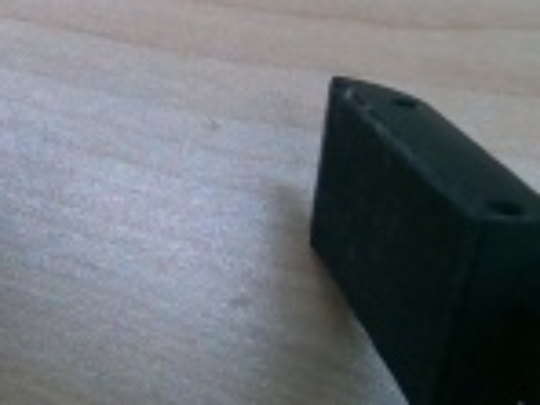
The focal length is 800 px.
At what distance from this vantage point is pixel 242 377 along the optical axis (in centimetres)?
10.5

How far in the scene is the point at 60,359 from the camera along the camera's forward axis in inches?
3.94

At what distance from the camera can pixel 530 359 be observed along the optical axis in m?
0.077

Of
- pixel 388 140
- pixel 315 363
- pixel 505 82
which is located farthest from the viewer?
pixel 505 82

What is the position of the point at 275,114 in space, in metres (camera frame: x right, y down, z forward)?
(0.000, -0.013, 0.121)

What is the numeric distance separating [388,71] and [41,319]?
6.5 cm

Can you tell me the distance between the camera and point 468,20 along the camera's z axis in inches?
5.35

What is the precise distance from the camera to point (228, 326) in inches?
4.21

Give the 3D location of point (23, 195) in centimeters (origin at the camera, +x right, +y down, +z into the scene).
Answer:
(-3.4, -0.1, 10.7)

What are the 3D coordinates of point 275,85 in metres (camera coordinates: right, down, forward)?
(0.001, -0.018, 0.123)

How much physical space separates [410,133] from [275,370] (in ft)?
0.122

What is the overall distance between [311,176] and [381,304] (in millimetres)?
34

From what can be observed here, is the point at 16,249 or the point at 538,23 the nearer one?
the point at 16,249

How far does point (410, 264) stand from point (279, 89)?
49 millimetres

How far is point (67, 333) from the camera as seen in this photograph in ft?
0.333

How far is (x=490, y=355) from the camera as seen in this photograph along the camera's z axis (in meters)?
0.079

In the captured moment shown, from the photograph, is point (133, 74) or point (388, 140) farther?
point (133, 74)

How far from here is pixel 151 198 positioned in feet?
0.365

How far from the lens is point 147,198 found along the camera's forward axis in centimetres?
11.1

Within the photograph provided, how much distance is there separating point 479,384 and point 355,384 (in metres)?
0.030

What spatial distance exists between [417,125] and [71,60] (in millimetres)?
55

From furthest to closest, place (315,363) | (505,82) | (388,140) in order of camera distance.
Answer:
(505,82) → (315,363) → (388,140)

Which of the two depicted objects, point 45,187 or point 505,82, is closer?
point 45,187
